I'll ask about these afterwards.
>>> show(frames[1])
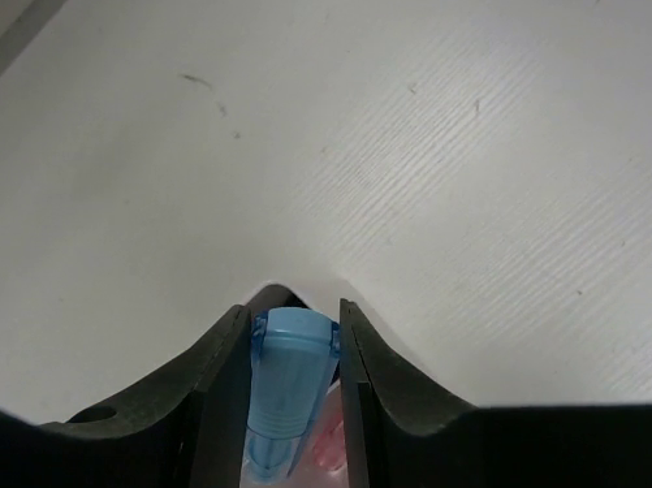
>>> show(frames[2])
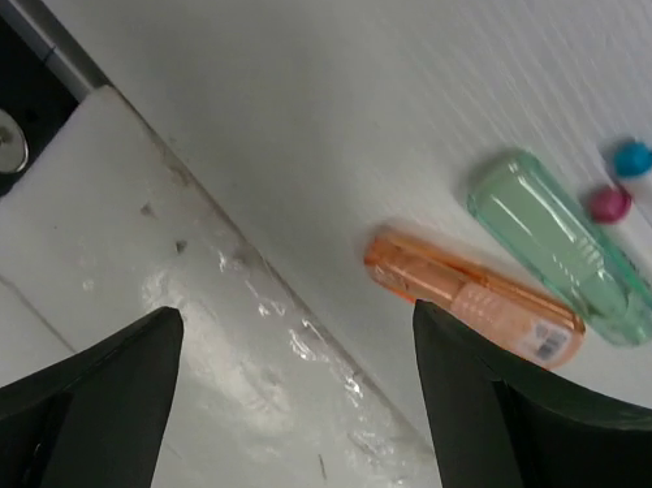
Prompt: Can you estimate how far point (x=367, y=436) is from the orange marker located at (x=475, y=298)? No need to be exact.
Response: around 10 cm

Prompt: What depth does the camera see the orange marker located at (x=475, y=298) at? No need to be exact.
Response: around 19 cm

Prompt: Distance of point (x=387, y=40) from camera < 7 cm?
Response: nope

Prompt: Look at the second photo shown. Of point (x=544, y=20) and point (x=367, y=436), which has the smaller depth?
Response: point (x=544, y=20)

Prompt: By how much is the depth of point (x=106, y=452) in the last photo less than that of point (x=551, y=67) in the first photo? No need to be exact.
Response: 21 cm

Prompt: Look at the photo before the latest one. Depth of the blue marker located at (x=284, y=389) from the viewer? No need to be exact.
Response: around 15 cm

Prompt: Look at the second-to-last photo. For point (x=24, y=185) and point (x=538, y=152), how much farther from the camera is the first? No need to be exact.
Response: around 7 cm

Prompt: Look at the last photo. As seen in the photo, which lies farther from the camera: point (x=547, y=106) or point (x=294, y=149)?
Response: point (x=294, y=149)

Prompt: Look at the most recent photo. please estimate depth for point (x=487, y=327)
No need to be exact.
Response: around 19 cm

